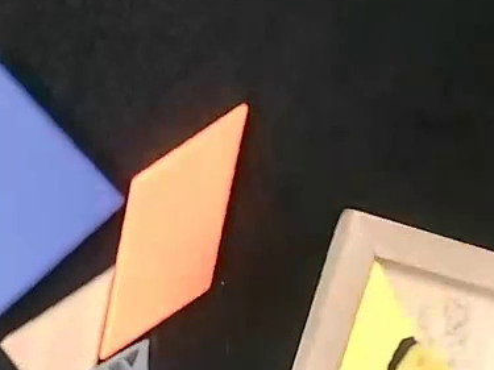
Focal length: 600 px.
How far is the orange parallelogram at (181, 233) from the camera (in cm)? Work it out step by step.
True size: about 2.6 cm
Edges: (123, 221), (221, 242)
Apparent size = sqrt((221 - 123)^2 + (242 - 221)^2) = 100 px
Distance = focal length * true size / apparent size = 600 * 2.6 / 100 = 15.6 cm
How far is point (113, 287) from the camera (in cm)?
15.3
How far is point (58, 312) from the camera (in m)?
0.153
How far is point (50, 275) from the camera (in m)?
0.153
